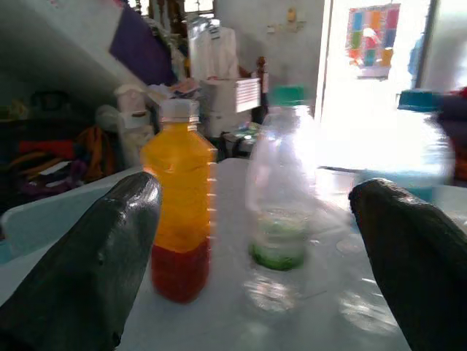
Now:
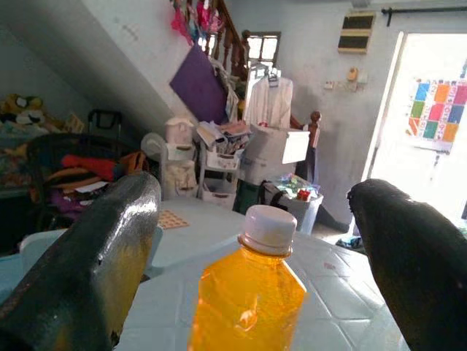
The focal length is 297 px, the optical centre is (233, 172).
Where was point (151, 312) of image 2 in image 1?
hidden
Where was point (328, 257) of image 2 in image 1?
hidden
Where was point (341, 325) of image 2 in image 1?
hidden
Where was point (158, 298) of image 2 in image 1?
hidden
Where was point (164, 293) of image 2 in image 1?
hidden
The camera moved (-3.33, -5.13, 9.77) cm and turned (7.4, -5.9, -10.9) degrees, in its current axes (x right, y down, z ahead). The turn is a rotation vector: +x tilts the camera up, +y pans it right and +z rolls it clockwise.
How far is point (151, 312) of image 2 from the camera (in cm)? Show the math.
In image 1: hidden, so can't triangulate
Depth by eye ≈ 35.4 cm
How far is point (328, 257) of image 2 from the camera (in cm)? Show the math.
In image 1: hidden, so can't triangulate
Depth by eye ≈ 62.4 cm
